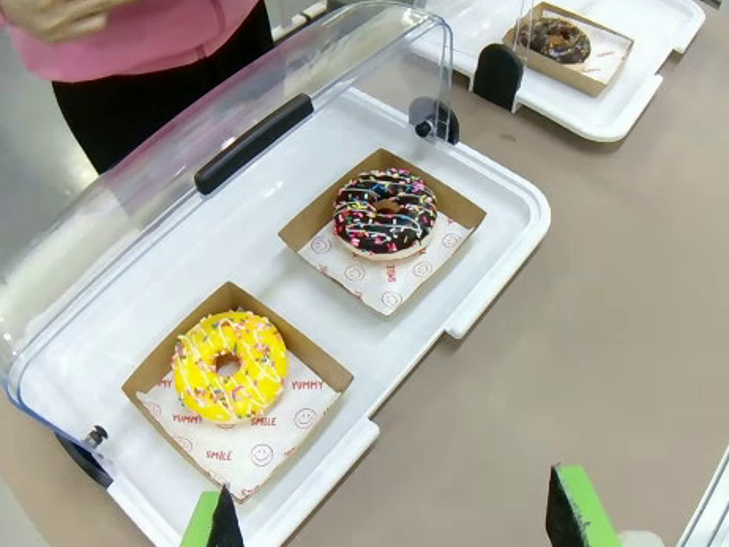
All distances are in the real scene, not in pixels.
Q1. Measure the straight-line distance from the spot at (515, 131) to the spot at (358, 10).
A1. I get 0.255 m.

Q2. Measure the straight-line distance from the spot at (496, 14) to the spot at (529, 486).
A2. I get 0.605 m.

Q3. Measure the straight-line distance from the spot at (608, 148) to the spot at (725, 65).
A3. I get 0.340 m.

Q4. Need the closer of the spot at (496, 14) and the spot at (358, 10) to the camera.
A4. The spot at (358, 10) is in front.

